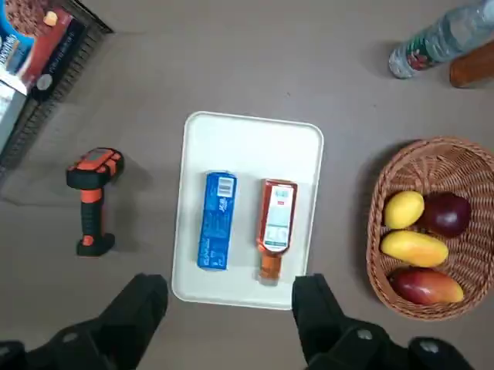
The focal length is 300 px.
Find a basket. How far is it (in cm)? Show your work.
Location: (470, 266)
Edge pixels: (429, 139), (429, 320)
Size in pixels = 320 - 139 = 181 px
Real size ≈ 34.2 cm
Distance = focal length × real size / size in pixels = 300 × 34.2 / 181 = 56.7 cm
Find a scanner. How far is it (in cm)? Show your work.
Location: (92, 202)
Edge pixels: (84, 256), (97, 148)
Size in pixels = √((97 - 84)² + (256 - 148)²) = 109 px
Real size ≈ 19.5 cm
Distance = focal length × real size / size in pixels = 300 × 19.5 / 109 = 53.7 cm
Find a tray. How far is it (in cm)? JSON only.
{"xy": [248, 142], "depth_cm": 57.5}
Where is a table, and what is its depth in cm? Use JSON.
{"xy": [231, 338], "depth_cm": 62.2}
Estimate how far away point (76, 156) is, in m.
0.57
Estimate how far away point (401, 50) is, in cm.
51.9
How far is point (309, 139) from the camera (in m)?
0.58
